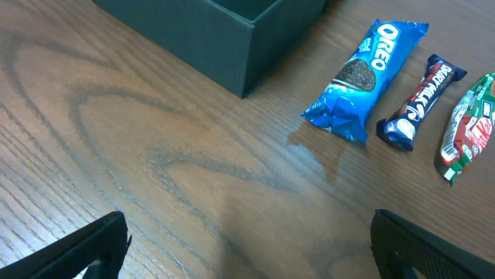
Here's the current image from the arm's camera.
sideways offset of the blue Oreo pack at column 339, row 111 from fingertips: 7.6 centimeters right.
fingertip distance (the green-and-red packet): 24.2 centimeters.
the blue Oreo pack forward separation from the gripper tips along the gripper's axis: 12.3 centimeters.
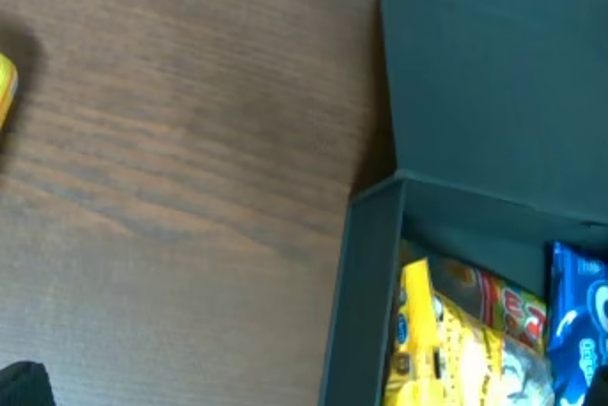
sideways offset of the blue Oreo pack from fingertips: 16.9 centimeters right.
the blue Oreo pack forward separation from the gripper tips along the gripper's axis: 22.3 centimeters.
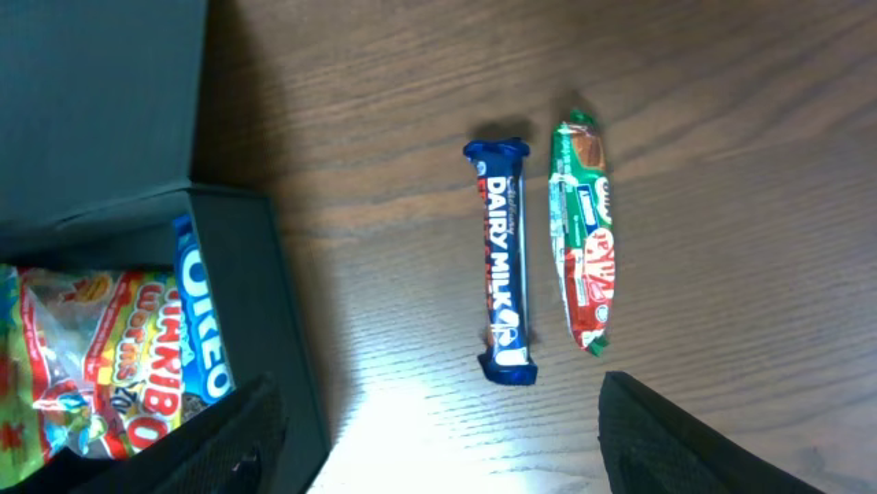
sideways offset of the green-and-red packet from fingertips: 8.1 centimeters right.
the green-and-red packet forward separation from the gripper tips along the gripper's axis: 15.4 centimeters.
